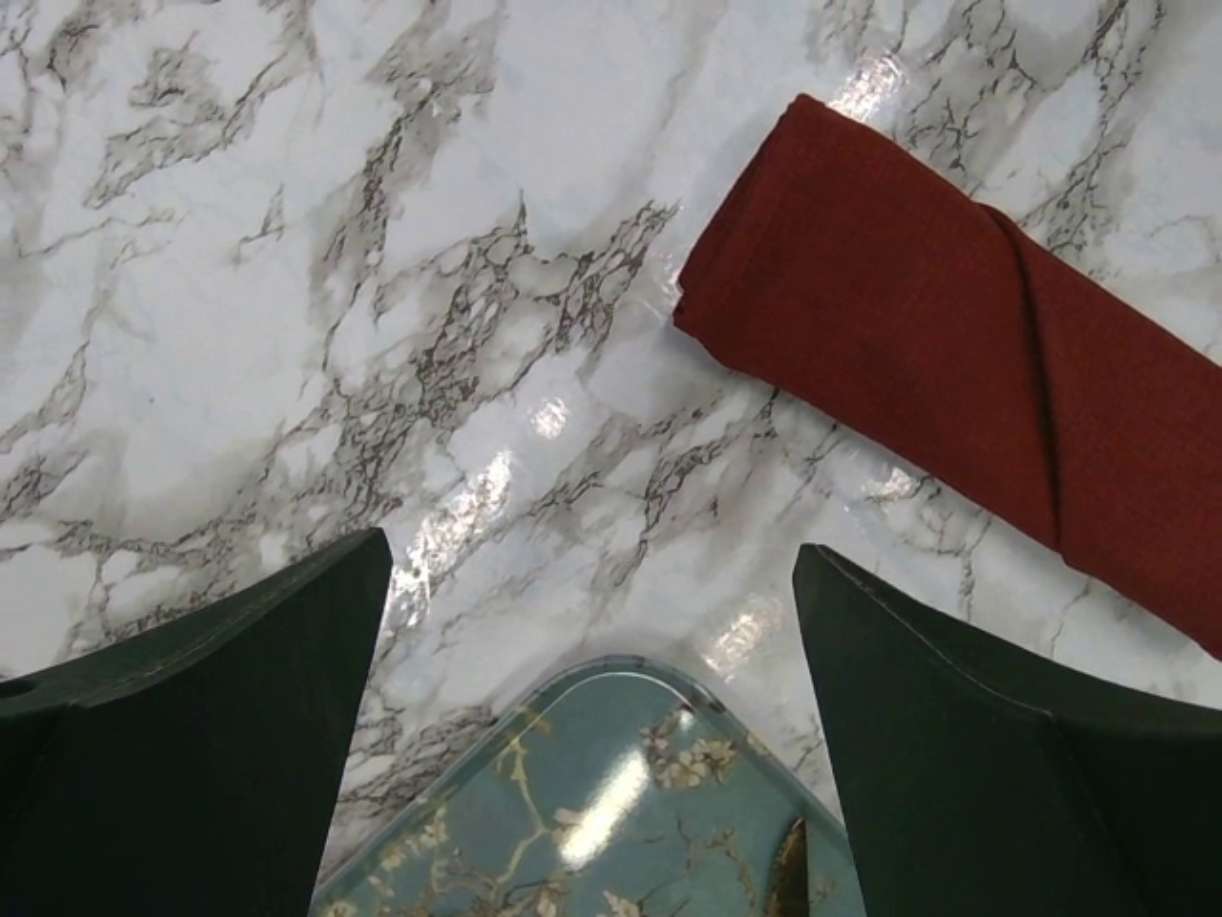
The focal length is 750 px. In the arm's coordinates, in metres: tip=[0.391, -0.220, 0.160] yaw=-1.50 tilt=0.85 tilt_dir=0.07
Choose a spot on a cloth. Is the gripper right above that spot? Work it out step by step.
Cloth: at (846, 281)
Where the gripper would land: (600, 506)
Error right in the picture ≈ 0.086 m
Error up in the picture ≈ 0.078 m
Picture right, in the arm's axes = (cos(yaw), sin(yaw)) = (cos(-1.50), sin(-1.50)) = (0.071, -0.997)
Picture up, in the arm's axes = (-sin(yaw), cos(yaw)) = (0.997, 0.071)
Move = error right × picture right + error up × picture up = 0.086 × (0.071, -0.997) + 0.078 × (0.997, 0.071) = (0.084, -0.080) m
New position = tip + move = (0.391, -0.220) + (0.084, -0.080) = (0.475, -0.300) m
Distance to move = √(0.084² + (-0.080)²) = 0.116 m
Lined up (within 0.02 m)? 0.116 ≥ 0.02, so no
